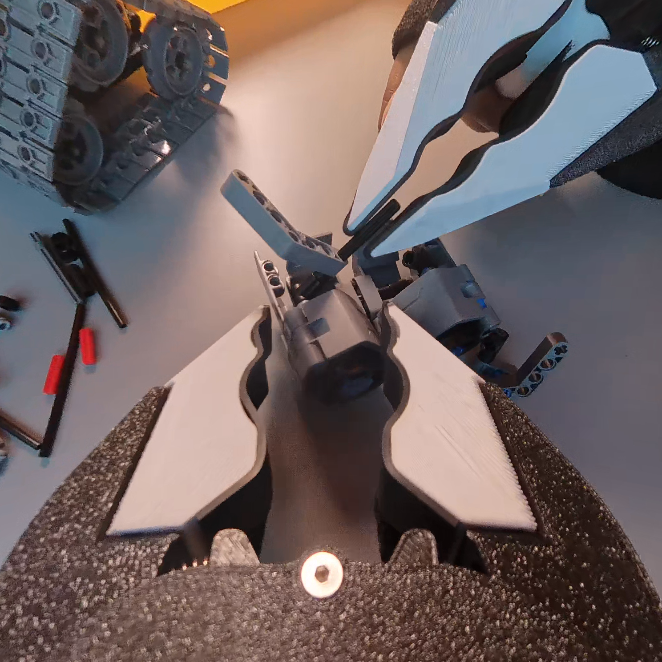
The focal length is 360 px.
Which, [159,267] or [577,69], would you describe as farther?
[159,267]

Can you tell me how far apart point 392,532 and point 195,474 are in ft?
0.344

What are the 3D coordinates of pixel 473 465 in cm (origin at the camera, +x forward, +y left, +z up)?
(7.2, -2.9, -2.8)

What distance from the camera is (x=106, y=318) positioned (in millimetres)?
164

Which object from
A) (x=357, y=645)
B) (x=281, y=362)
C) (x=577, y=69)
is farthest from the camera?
(x=281, y=362)

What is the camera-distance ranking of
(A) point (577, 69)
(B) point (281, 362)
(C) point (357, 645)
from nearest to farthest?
(C) point (357, 645) < (A) point (577, 69) < (B) point (281, 362)

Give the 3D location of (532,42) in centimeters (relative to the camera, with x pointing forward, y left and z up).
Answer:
(11.8, -6.4, 9.2)

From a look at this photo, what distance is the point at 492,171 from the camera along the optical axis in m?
0.122

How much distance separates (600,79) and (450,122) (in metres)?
0.048

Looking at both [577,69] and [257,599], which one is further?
[577,69]

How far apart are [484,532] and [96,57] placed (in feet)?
0.712

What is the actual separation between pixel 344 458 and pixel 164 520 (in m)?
0.101

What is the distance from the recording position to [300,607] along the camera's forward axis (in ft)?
0.153

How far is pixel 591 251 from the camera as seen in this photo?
221 millimetres

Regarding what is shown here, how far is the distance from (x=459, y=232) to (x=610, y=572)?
187mm

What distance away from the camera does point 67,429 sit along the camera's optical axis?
143 mm

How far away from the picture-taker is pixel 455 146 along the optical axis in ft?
0.791

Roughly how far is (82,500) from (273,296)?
3.77 inches

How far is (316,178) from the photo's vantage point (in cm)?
21.4

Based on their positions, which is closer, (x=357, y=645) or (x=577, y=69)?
(x=357, y=645)

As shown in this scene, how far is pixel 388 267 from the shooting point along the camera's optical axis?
0.159m

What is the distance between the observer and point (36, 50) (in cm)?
13.5

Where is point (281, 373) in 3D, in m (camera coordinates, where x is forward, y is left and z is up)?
(0.164, 0.023, -0.020)
